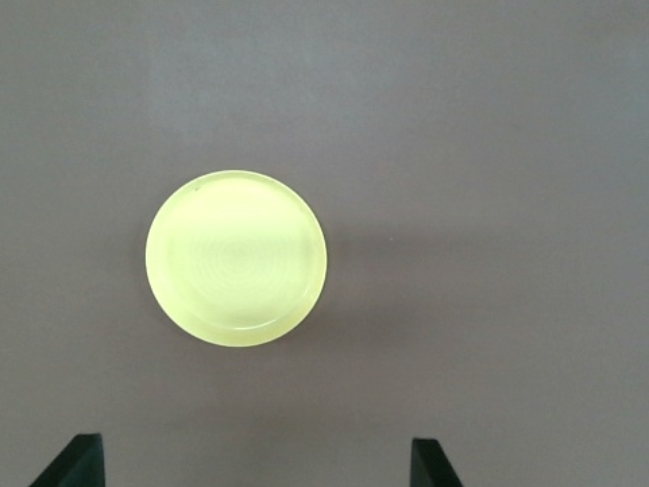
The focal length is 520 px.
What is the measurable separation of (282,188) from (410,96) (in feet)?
0.521

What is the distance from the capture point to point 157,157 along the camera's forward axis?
526 mm

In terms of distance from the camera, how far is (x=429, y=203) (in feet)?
1.824

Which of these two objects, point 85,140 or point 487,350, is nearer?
point 85,140

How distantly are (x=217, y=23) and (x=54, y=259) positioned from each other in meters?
0.295

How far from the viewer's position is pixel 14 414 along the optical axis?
0.560 meters

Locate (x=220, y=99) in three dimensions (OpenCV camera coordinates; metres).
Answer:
(-0.104, -0.144, 0.521)

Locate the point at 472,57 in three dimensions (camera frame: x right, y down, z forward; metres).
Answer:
(0.148, -0.186, 0.533)

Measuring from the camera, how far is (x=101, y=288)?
544mm

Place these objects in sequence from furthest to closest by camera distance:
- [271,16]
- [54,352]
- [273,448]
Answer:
[273,448] → [54,352] → [271,16]

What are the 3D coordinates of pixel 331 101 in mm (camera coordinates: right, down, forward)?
(6, -142, 530)

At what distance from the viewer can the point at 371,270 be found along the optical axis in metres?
0.564

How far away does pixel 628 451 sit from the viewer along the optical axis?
623mm

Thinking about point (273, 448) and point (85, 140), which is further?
point (273, 448)

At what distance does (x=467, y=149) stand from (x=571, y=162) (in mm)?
112

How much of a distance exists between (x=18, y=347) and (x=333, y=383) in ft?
1.149

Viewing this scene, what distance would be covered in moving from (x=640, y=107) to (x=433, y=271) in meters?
0.269

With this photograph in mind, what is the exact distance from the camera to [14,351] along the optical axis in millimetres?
548

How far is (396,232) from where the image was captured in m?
0.559

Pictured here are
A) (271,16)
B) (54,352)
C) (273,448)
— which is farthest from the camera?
(273,448)

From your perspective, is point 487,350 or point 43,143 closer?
point 43,143

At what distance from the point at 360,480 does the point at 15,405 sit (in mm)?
404

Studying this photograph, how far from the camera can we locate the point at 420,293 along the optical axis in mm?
573
